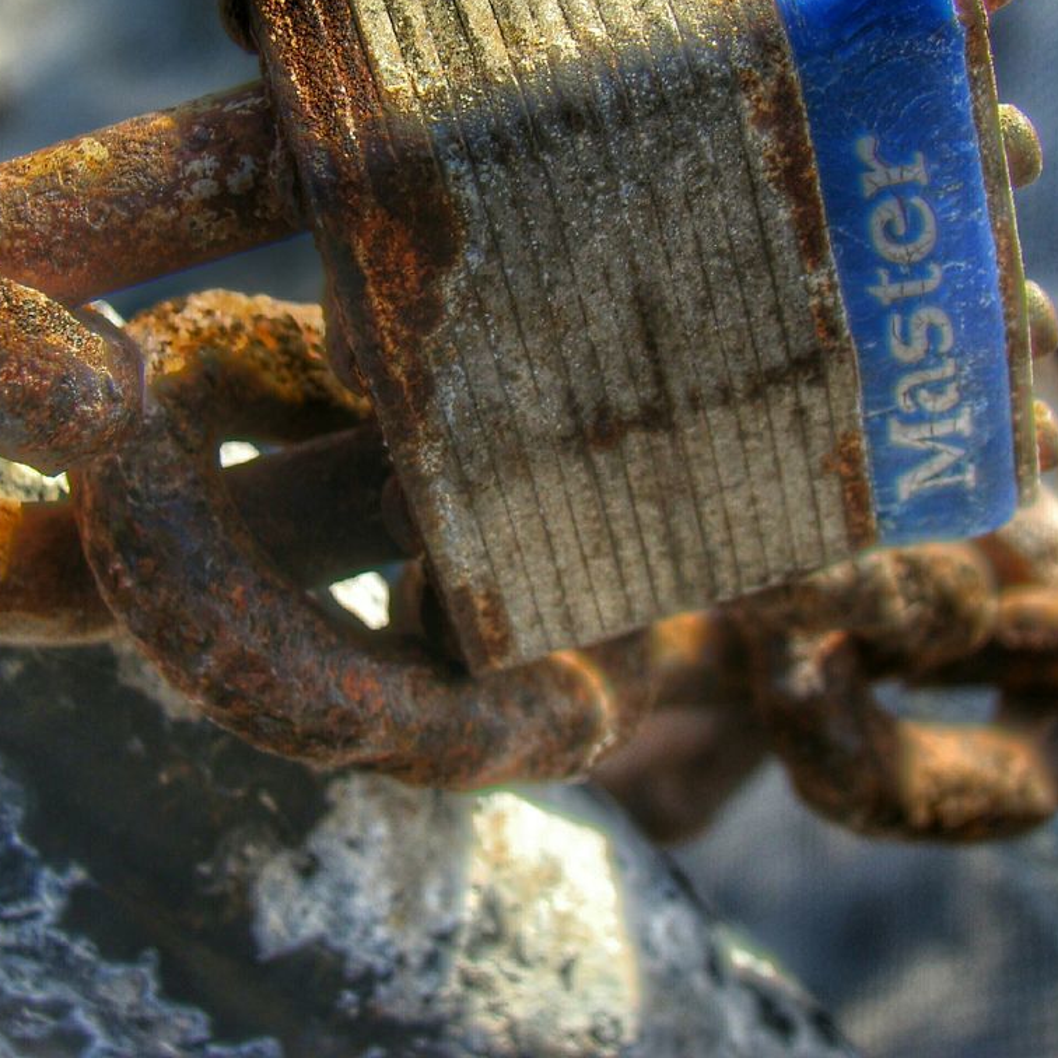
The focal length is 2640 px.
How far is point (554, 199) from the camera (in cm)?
14.1
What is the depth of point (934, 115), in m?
0.141
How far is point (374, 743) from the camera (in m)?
0.154
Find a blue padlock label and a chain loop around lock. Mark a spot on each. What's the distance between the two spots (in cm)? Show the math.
Blue padlock label: at (878, 129), depth ≈ 14.1 cm
Chain loop around lock: at (272, 616), depth ≈ 15.1 cm
Offset in the image plane ≈ 4.3 cm
Depth offset = 15.1 − 14.1 = 1.0 cm
Straight-line distance = √(offset in the image plane² + depth offset²) = √(4.3² + 1.0²) = 4.4 cm
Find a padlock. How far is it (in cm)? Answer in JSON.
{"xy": [665, 200], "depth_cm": 14.1}
